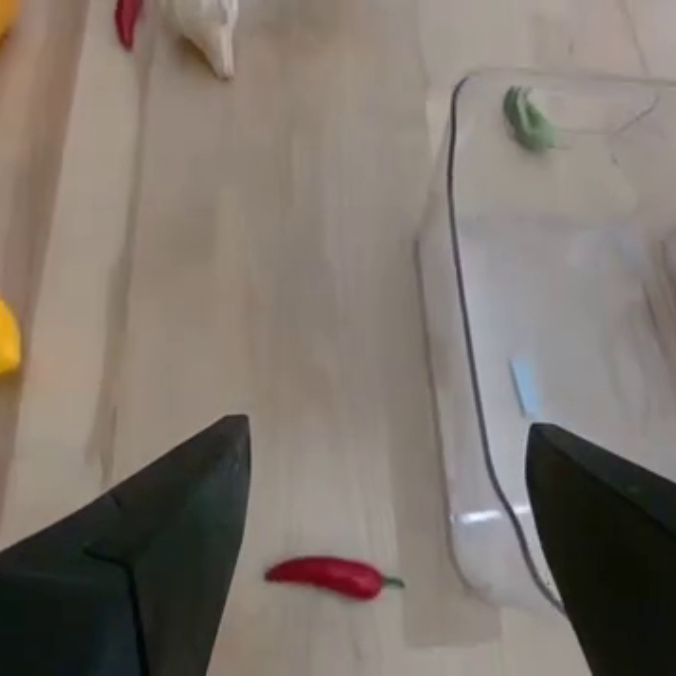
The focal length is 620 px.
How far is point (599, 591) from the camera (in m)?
0.083
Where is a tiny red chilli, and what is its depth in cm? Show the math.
Position in the image: (349, 578)
Edges: (281, 564), (387, 586)
Span in the image = √((387 − 281)² + (586 − 564)²) = 108 px
Real span ≈ 5.1 cm
Depth = focal length × real span ÷ span in the image = 620 × 5.1 ÷ 108 = 29.3 cm
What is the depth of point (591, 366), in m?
0.362
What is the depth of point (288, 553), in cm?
29.7
